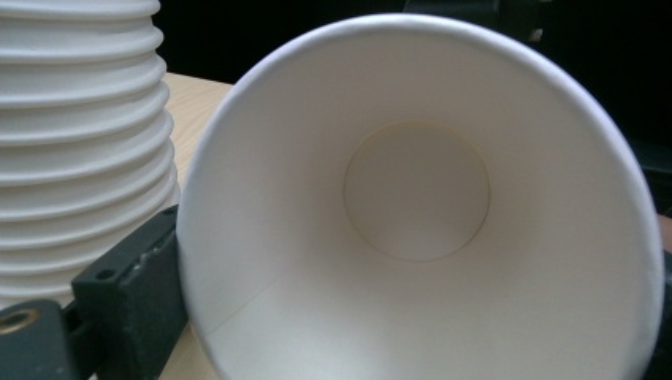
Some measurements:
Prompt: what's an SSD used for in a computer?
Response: An SSD stores files and programs on flash memory, and keeps them when the power is off.

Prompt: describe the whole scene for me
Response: A white paper cup fills most of the view, with its open end facing the camera so the inside and round base are visible. Dark gripper parts are at its sides, and a stack of nested white cups stands on the left. Part of a light wood-look surface shows below, and the background is mostly black.

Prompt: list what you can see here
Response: A white cup facing the camera, a stack of white cups, dark gripper parts and a light wood-look surface.

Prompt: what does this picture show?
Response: It's a close-up into an open white cup between dark gripper parts, with more white cups stacked to the left.

Prompt: Compare the depth of the point at (230,276) and the point at (454,163). Which is farther?
Response: The point at (454,163)

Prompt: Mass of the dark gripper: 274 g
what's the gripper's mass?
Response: The gripper's mass is 274 g.

Prompt: Work out how far the cup located at (416,190) is from the camera's viewpoint.
Response: 0.12 metres

